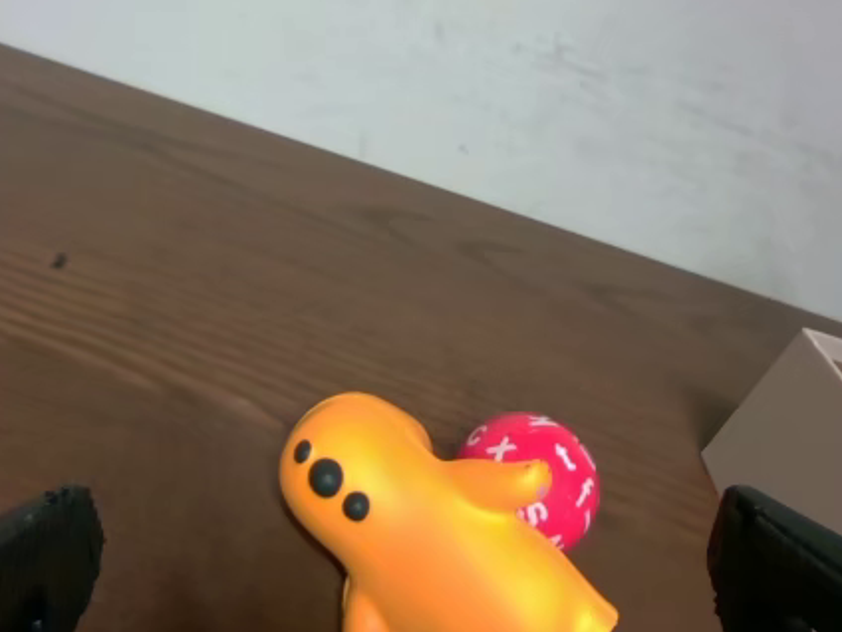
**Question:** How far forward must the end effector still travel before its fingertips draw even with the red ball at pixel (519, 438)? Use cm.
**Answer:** 15.0 centimeters.

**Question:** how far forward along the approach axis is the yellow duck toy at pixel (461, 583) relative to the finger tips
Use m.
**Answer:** 0.081 meters.

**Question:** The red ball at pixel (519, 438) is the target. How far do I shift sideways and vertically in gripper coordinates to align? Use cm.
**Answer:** Right 5.4 centimeters, down 10.4 centimeters.

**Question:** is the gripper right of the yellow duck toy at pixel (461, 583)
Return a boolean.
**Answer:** False

